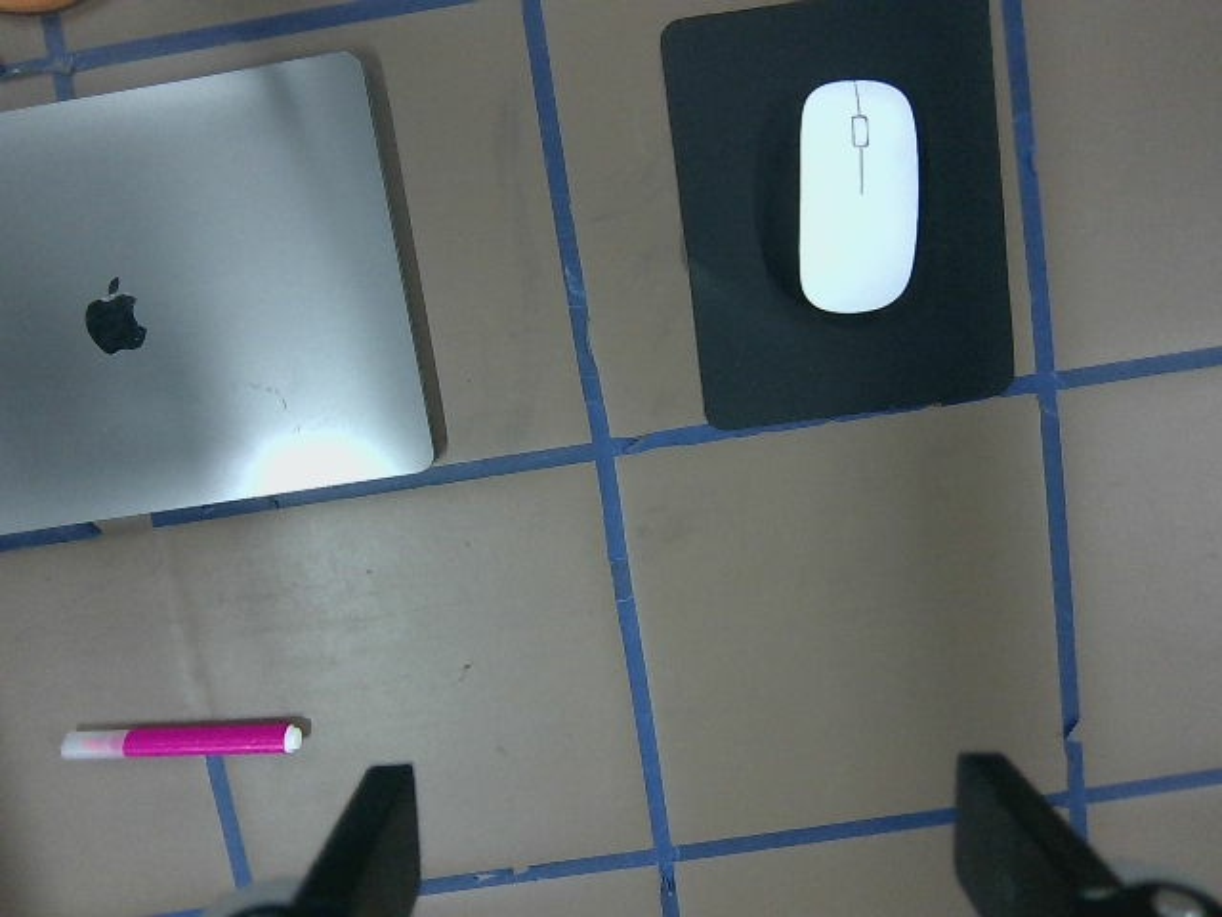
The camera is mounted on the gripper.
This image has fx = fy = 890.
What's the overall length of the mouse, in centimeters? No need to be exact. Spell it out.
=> Eleven centimetres
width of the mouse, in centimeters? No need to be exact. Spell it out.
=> Six centimetres
